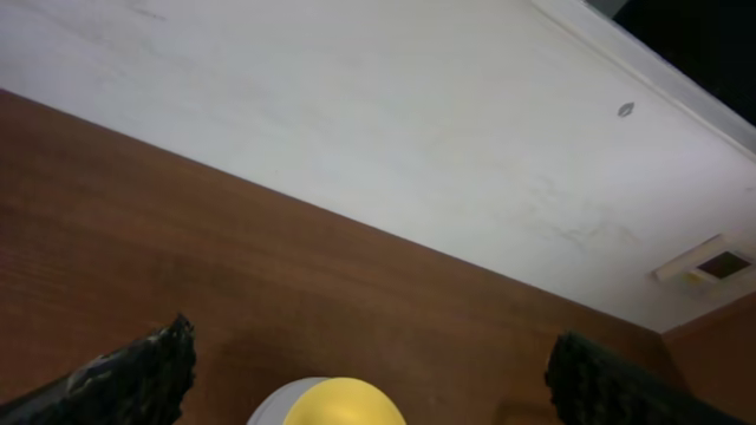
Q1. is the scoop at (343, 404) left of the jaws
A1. yes

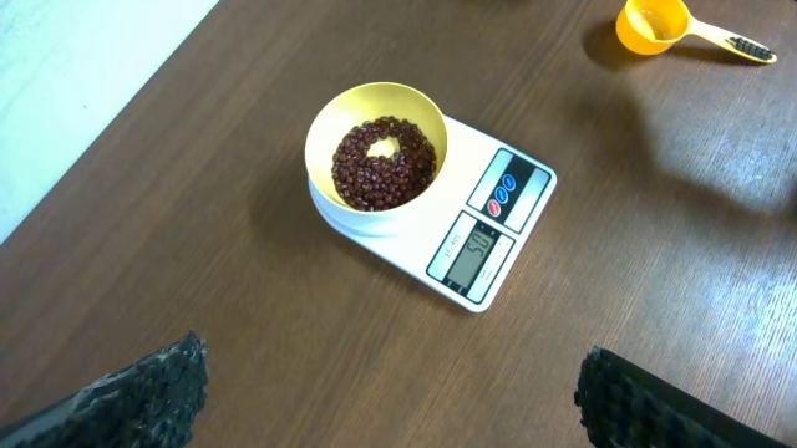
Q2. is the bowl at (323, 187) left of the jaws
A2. yes

